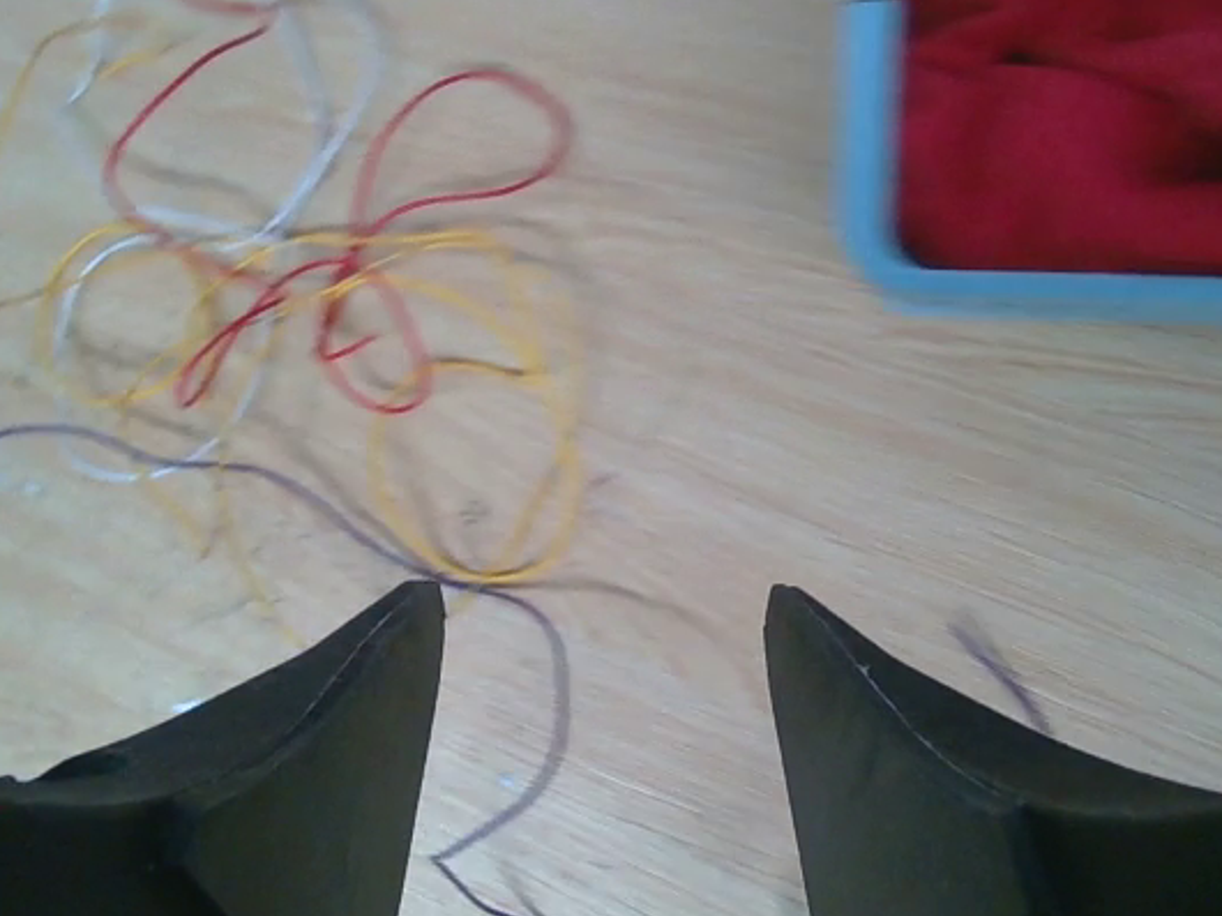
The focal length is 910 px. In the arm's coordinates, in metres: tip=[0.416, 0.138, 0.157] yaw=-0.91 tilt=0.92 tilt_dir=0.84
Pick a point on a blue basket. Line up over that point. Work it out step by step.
Blue basket: at (872, 19)
Going straight down, the gripper lands at: (721, 562)
Error right in the picture ≈ 0.047 m
Error up in the picture ≈ 0.124 m
Picture right, in the arm's axes = (cos(yaw), sin(yaw)) = (cos(-0.91), sin(-0.91)) = (0.614, -0.790)
Picture up, in the arm's axes = (-sin(yaw), cos(yaw)) = (0.790, 0.614)
Move = error right · picture right + error up · picture up = 0.047 · (0.614, -0.790) + 0.124 · (0.790, 0.614) = (0.127, 0.039) m
New position = tip + move = (0.416, 0.138) + (0.127, 0.039) = (0.543, 0.177) m
Length of the move = √(0.127² + 0.039²) = 0.133 m
Lined up already (within 0.02 m)? 0.133 ≥ 0.02, so no
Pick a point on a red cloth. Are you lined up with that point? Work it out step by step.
Red cloth: at (1128, 104)
Going straight down, the gripper lands at: (721, 562)
Error right in the picture ≈ 0.105 m
Error up in the picture ≈ 0.109 m
Picture right, in the arm's axes = (cos(yaw), sin(yaw)) = (cos(-0.91), sin(-0.91)) = (0.614, -0.790)
Picture up, in the arm's axes = (-sin(yaw), cos(yaw)) = (0.790, 0.614)
Move = error right · picture right + error up · picture up = 0.105 · (0.614, -0.790) + 0.109 · (0.790, 0.614) = (0.151, -0.016) m
New position = tip + move = (0.416, 0.138) + (0.151, -0.016) = (0.567, 0.122) m
Length of the move = √(0.151² + (-0.016)²) = 0.152 m
Lined up (within 0.02 m)? 0.152 ≥ 0.02, so no
